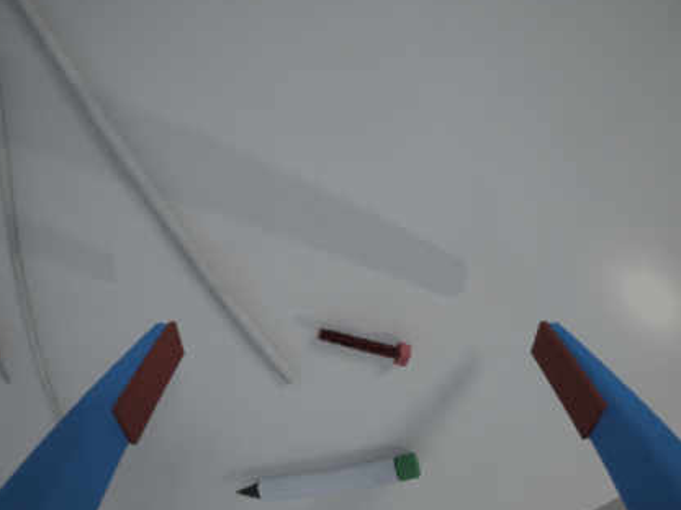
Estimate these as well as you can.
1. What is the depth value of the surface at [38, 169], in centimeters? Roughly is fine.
11cm
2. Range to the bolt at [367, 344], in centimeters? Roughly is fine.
12cm
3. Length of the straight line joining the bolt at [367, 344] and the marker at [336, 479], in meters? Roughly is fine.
0.08m
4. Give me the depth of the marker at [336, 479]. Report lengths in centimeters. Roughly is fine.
15cm
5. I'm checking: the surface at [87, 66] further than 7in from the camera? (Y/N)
N
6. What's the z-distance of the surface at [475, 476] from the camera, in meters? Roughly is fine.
0.16m
